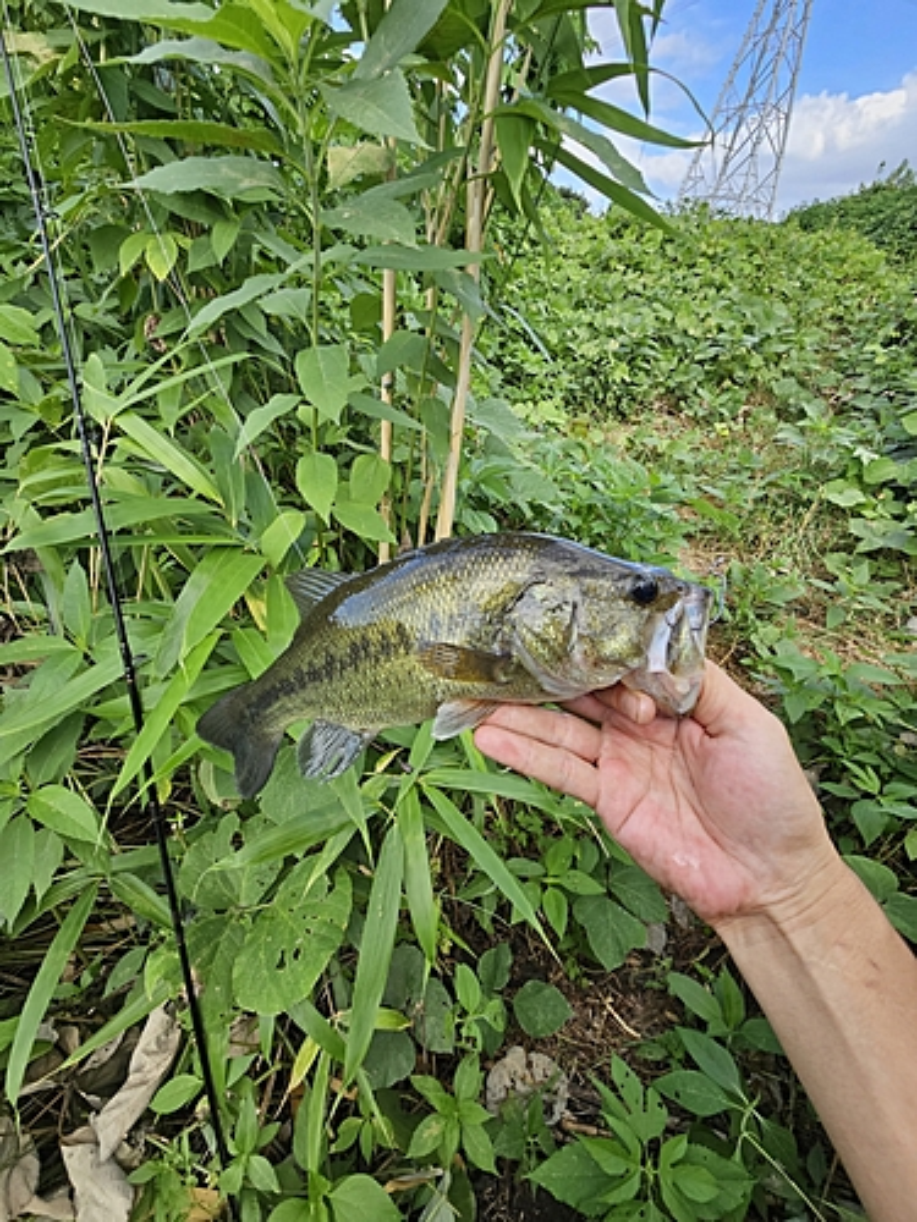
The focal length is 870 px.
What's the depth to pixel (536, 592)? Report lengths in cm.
The camera is 51.4 cm from pixel (536, 592).
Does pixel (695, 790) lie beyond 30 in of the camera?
no
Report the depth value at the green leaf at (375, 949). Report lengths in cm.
Roughly 57.4 cm from the viewpoint.
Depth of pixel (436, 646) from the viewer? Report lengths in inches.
20.6 in from the camera.
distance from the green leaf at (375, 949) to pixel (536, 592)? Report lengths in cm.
It's about 26.1 cm.
